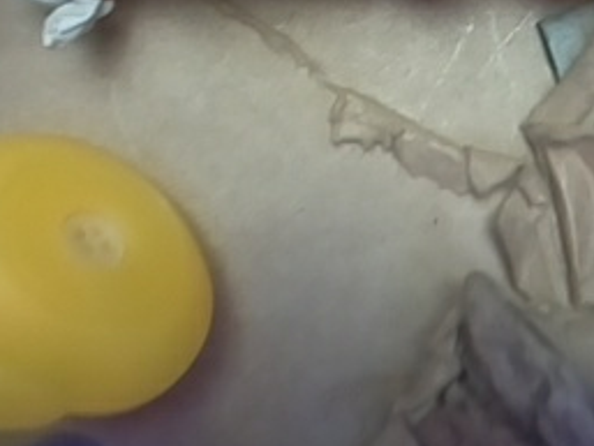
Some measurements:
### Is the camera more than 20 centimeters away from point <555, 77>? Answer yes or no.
No.

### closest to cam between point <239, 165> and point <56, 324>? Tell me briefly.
The nearer to the camera, of point <239, 165> and point <56, 324>, is point <56, 324>.

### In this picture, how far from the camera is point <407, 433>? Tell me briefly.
Measured from the camera, point <407, 433> is 9.6 centimeters away.

